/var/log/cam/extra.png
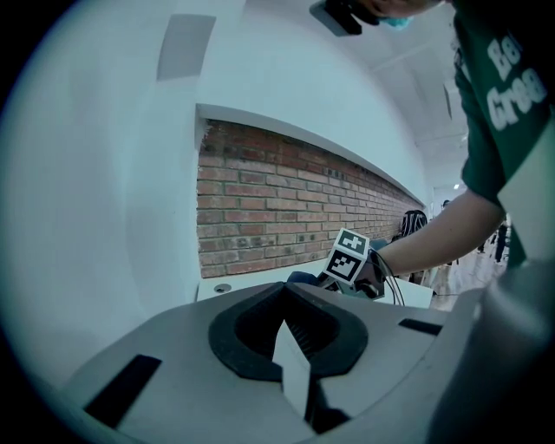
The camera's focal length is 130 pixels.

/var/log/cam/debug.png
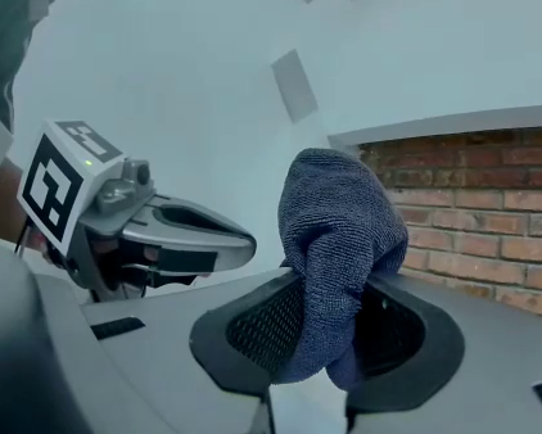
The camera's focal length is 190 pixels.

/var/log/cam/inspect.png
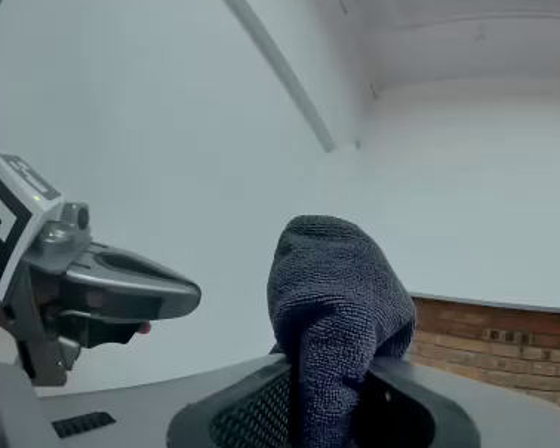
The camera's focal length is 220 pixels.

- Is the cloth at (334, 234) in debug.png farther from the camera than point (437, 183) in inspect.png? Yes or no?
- no
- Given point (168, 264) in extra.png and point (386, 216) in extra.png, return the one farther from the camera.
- point (386, 216) in extra.png
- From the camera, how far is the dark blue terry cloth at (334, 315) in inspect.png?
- 7.9 cm
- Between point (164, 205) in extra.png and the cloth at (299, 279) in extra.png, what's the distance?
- 36.9 cm
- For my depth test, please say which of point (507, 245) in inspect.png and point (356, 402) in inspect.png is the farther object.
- point (507, 245) in inspect.png
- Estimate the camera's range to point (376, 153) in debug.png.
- 57.9 cm
